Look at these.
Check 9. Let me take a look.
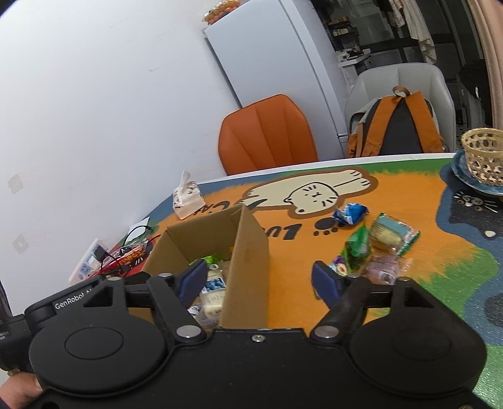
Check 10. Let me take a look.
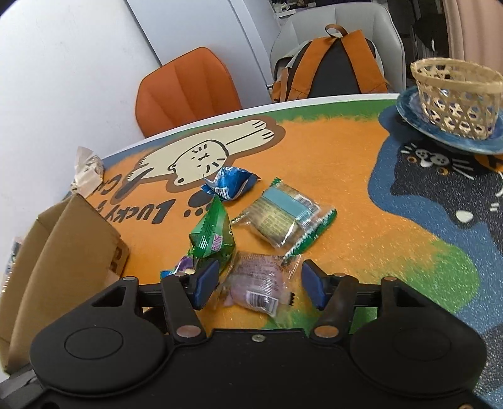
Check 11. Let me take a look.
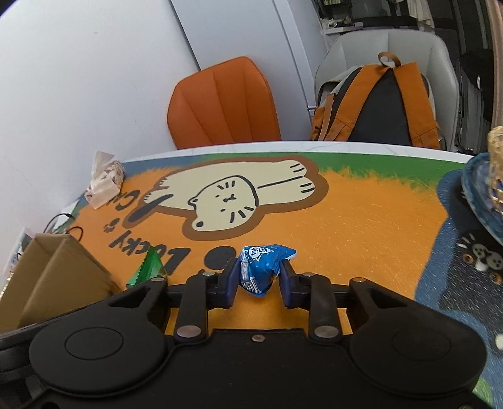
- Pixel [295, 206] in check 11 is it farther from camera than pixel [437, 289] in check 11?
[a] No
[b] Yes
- [b] Yes
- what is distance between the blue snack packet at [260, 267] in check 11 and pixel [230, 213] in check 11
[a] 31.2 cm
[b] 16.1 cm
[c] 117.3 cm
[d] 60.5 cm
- [b] 16.1 cm
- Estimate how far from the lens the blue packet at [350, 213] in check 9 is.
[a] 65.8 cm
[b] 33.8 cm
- [b] 33.8 cm
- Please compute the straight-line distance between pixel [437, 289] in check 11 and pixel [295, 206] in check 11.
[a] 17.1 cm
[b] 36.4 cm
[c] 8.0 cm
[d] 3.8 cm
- [a] 17.1 cm
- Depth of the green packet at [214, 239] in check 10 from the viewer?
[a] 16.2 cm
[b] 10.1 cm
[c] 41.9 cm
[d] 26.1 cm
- [a] 16.2 cm
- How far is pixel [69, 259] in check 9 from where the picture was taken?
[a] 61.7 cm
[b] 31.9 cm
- [a] 61.7 cm
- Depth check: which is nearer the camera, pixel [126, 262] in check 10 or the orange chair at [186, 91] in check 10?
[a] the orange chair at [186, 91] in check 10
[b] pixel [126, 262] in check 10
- [b] pixel [126, 262] in check 10
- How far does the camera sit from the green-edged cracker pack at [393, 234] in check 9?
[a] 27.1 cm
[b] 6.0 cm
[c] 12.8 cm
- [a] 27.1 cm
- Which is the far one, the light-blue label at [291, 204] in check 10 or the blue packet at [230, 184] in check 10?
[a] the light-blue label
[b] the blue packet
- [b] the blue packet
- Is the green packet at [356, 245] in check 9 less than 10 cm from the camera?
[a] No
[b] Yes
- [a] No
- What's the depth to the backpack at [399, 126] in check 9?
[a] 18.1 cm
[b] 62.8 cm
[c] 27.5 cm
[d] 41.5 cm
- [b] 62.8 cm
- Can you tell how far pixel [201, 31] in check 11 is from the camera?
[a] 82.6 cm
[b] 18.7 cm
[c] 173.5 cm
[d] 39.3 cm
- [a] 82.6 cm
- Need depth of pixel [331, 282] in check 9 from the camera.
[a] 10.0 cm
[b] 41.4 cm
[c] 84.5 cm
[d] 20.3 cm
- [a] 10.0 cm
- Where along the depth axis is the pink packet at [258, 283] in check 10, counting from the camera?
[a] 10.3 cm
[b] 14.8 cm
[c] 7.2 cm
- [b] 14.8 cm
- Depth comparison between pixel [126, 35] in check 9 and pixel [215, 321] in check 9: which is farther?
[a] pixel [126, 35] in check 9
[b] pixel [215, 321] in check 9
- [a] pixel [126, 35] in check 9
